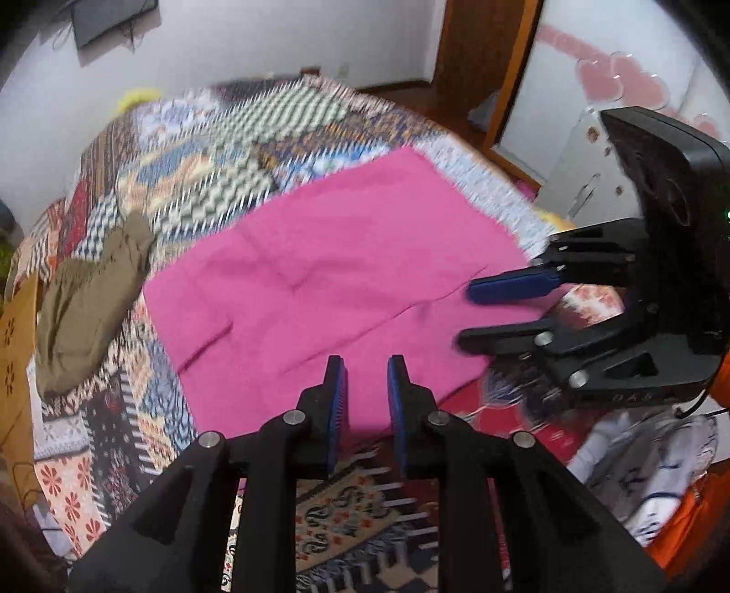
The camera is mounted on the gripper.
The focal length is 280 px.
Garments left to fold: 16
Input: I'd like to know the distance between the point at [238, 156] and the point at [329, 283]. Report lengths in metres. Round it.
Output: 0.28
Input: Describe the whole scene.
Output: A bright pink cloth lies spread over a bed with a colorful patchwork-patterned cover, with a crumpled olive-brown cloth off to the left. Black gripper jaws reach in from the bottom, and another black gripper is visible on the right. Behind the bed are a pale wall and a wooden door frame, with pink heart decorations at the upper right.
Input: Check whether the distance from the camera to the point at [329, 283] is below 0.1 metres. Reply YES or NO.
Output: NO
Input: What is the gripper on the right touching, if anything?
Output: Apparently nothing; its jaws are open near the pink cloth.
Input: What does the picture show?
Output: It shows black robotic grippers over a pink cloth spread on a patchwork-patterned bed.
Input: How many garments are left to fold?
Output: There are 16 garments left to fold.
